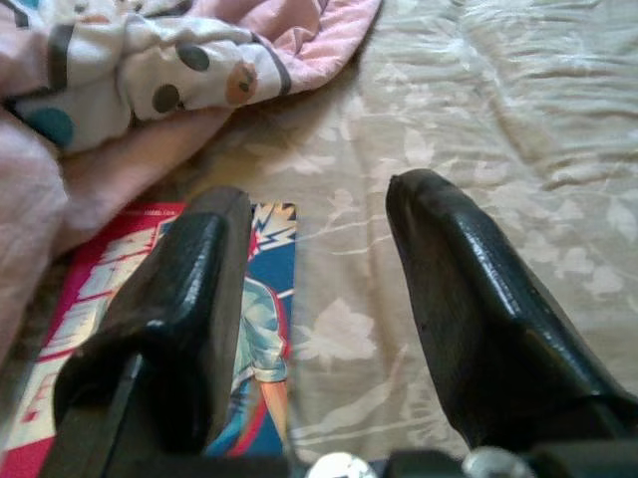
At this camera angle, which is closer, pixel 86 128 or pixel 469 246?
pixel 469 246

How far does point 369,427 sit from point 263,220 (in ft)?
0.468

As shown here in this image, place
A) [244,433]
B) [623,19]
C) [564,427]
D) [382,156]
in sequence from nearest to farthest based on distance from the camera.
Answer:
[564,427] < [244,433] < [382,156] < [623,19]

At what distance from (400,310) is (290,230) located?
88 mm

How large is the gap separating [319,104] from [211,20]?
11.0 centimetres

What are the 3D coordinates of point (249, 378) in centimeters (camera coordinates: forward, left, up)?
(22.1, 3.7, -8.1)

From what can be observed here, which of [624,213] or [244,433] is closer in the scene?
[244,433]

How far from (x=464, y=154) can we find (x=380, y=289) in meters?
0.144

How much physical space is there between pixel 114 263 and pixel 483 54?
1.269 feet

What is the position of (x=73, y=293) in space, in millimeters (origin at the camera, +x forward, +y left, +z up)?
(243, 148, -37)

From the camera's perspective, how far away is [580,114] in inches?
14.02

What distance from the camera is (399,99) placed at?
1.174ft

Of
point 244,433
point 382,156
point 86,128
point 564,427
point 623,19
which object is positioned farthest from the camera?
point 623,19

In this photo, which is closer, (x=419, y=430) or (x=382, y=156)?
(x=419, y=430)

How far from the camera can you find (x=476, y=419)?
0.070m

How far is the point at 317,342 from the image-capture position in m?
0.243

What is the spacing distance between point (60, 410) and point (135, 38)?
247 mm

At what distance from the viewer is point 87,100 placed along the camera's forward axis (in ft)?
0.796

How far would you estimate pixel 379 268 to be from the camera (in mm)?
270

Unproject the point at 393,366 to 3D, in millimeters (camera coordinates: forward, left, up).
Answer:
(238, -47, -80)

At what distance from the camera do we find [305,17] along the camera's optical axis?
38.2 cm

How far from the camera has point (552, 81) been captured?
37.9cm

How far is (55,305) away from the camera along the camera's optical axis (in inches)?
9.42
